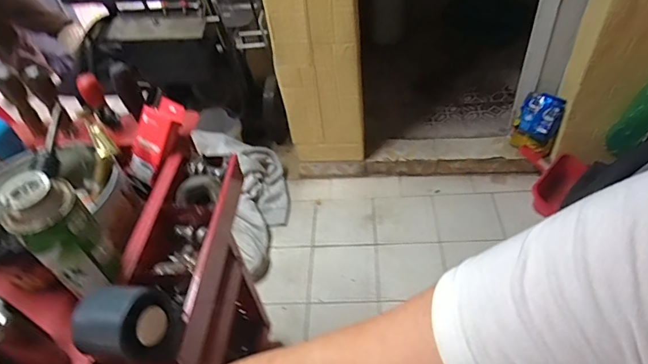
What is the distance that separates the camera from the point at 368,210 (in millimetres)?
1499

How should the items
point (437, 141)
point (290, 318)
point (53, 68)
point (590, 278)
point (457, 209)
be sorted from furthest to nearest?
point (53, 68), point (437, 141), point (457, 209), point (290, 318), point (590, 278)

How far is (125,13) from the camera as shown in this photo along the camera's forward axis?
1.332m

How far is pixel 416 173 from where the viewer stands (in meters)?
1.592

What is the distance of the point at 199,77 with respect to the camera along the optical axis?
1490 millimetres

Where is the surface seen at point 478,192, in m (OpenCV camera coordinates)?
(0.550, 0.038, 1.510)

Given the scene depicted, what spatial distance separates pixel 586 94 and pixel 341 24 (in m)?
0.842

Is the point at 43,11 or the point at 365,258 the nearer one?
the point at 365,258

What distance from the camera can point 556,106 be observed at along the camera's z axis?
1.402 m

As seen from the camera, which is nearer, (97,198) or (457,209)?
(97,198)

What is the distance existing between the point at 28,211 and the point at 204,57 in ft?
3.223

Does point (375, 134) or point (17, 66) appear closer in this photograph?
point (375, 134)

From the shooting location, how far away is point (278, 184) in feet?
5.143

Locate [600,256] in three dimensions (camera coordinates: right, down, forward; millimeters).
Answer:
(136, 37, 207)

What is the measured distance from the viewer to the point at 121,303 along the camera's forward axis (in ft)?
1.203

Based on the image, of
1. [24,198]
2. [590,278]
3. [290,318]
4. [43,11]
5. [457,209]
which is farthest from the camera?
[43,11]

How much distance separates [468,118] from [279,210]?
876 millimetres

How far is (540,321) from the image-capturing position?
224mm

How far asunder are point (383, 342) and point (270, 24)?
1111mm

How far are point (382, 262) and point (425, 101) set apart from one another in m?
0.874

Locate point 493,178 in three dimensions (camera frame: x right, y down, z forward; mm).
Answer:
(615, -13, 1539)

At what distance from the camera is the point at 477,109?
1.804 metres

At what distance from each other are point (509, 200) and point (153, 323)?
1.389 m
